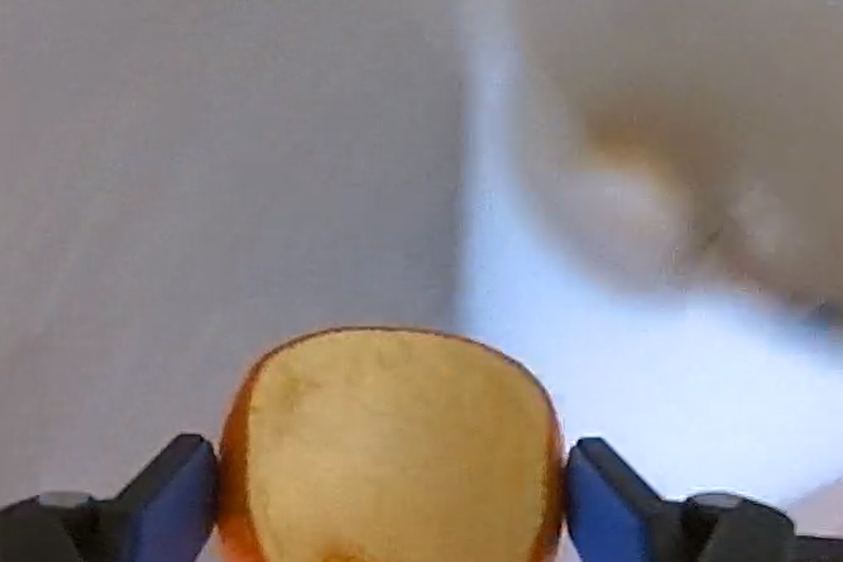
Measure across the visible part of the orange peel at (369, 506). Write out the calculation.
Real span ≈ 4.8 cm
Endpoints: (217, 502), (562, 513)
Span in pixels = √((562 − 217)² + (513 − 502)²) = 345 px
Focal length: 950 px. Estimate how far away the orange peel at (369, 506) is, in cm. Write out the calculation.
Depth = focal length × real span / span in pixels = 950 × 4.8 / 345 = 13.2 cm
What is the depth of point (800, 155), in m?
0.41
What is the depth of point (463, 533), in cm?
12.4
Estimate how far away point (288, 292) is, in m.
0.49
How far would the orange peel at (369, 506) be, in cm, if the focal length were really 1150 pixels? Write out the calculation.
Depth = focal length × real span / span in pixels = 1150 × 4.8 / 345 = 16.0 cm
